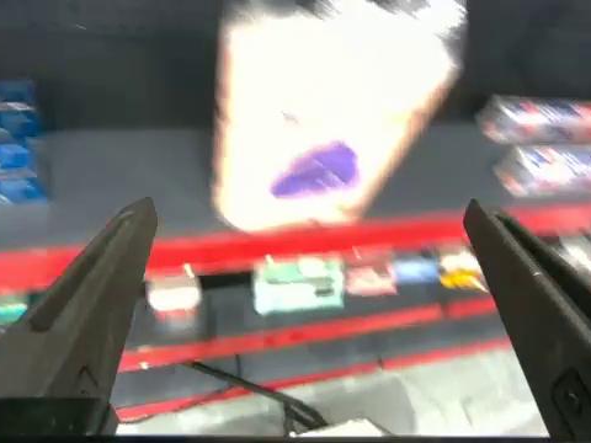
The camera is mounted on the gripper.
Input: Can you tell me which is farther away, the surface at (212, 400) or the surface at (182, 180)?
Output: the surface at (212, 400)
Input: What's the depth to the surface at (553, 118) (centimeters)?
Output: 55.7cm
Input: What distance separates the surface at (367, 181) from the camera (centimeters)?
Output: 39.4cm
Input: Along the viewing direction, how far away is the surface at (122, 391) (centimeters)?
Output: 94.3cm
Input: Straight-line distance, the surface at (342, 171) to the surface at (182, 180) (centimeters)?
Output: 16.6cm
